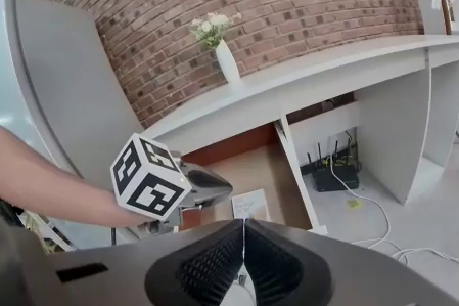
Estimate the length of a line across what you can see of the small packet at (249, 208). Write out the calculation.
Physical size ≈ 9.1 cm
Edges: (232, 212), (267, 204)
Size in pixels = √((267 - 232)² + (212 - 204)²) = 36 px
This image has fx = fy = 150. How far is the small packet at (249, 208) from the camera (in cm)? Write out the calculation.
Depth = focal length · physical size / size in pixels = 150 · 9.1 / 36 = 37.9 cm
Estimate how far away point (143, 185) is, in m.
0.15
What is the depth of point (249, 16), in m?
0.64
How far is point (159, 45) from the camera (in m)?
0.67
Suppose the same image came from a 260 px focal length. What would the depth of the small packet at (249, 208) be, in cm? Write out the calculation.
Depth = focal length · physical size / size in pixels = 260 · 9.1 / 36 = 65.7 cm
